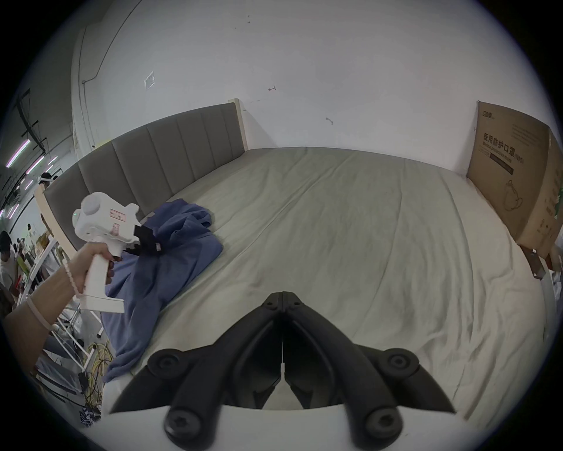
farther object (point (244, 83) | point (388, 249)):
Point (244, 83)
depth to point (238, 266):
30.2 centimeters
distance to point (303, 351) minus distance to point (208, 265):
-24.2 centimeters
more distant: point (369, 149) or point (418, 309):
Point (369, 149)
